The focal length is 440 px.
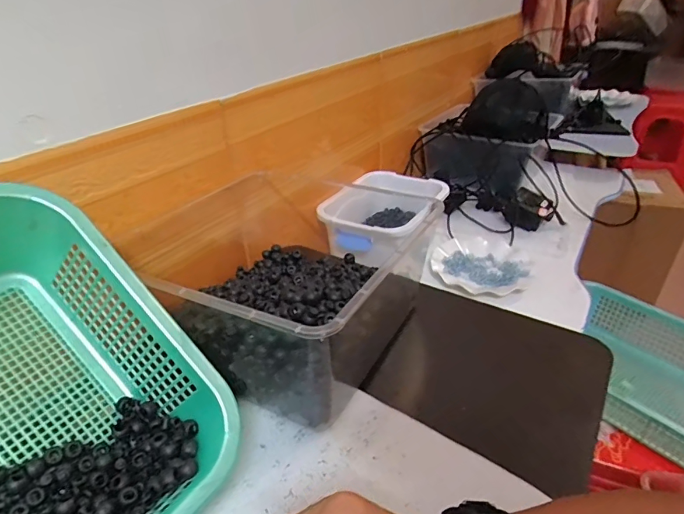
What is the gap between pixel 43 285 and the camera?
0.424 m

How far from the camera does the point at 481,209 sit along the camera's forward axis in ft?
3.666

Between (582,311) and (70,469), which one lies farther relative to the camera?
(582,311)

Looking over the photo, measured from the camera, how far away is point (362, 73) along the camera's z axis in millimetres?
954

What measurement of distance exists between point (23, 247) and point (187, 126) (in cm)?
23.6

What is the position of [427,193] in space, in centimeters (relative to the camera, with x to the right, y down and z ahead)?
(18.4, -13.7, 95.4)

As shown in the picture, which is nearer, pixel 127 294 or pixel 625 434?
pixel 127 294

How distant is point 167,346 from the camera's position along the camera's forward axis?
0.380m

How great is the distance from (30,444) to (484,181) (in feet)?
3.488

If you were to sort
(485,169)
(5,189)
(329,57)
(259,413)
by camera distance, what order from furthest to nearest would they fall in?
1. (329,57)
2. (485,169)
3. (259,413)
4. (5,189)

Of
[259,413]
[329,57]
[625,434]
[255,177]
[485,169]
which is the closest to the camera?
[259,413]

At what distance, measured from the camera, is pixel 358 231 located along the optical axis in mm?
807

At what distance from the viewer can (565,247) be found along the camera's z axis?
3.188 feet

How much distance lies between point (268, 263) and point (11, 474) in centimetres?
40.4

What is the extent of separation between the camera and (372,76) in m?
1.001

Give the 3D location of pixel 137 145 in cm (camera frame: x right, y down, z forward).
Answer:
(-22.8, -12.5, 49.7)

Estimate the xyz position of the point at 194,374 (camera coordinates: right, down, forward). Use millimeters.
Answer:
(-125, 99, 377)

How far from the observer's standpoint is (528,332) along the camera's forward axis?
558 millimetres

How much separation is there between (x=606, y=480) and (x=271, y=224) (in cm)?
72.3

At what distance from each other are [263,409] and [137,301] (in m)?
0.174

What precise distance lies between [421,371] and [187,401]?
0.885ft

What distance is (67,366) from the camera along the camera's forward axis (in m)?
0.413

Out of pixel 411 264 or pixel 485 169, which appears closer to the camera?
pixel 411 264
